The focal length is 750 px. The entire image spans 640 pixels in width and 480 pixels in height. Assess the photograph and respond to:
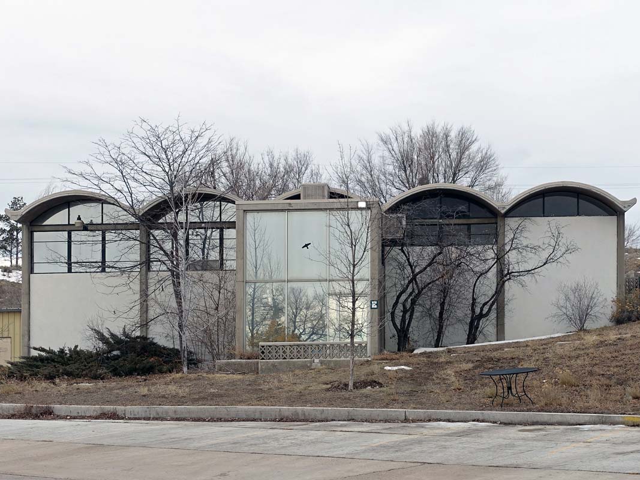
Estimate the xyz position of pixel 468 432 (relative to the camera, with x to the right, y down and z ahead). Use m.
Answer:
(2.41, 3.12, 12.14)

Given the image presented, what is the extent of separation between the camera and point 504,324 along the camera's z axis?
32723 millimetres

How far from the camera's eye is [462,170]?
50.4m

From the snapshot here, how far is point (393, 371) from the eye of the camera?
20.3 meters

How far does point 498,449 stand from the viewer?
10.4m

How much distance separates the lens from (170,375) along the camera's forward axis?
78.3 feet

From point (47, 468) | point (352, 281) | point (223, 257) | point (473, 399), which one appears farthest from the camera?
point (223, 257)

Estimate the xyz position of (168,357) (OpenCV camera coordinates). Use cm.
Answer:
(-549, 424, 2709)

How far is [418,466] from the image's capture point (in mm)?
9435

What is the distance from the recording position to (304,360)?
24498 mm

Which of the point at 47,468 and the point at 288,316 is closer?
the point at 47,468

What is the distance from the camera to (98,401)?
17.6 metres

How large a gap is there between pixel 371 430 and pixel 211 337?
1720 cm

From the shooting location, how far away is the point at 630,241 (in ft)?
195

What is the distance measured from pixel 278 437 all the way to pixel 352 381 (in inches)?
222

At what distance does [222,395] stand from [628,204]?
21.1m

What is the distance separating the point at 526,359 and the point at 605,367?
3.25 meters

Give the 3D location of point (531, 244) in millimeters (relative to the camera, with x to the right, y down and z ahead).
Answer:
(9178, 195, 32603)

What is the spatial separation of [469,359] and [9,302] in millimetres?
43463

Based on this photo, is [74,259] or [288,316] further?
[74,259]

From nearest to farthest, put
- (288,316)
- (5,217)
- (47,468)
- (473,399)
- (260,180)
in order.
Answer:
(47,468) → (473,399) → (288,316) → (260,180) → (5,217)

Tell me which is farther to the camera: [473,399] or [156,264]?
[156,264]

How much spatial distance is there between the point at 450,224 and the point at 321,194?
8.05 metres
